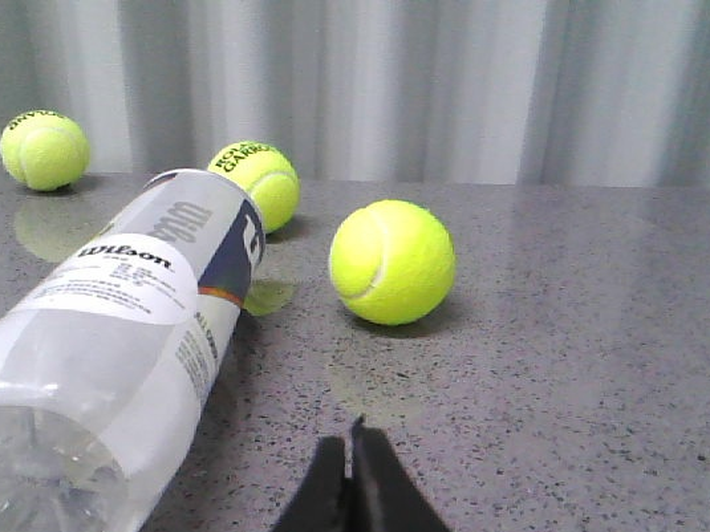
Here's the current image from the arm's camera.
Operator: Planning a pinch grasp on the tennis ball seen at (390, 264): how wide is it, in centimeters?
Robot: 6.5 centimeters
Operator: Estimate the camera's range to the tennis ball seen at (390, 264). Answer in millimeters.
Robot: 324 millimeters
